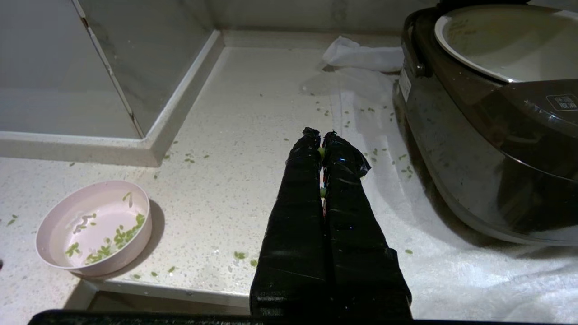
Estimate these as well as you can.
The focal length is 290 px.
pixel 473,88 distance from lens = 305mm
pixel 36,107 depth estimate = 405mm
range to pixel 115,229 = 363mm
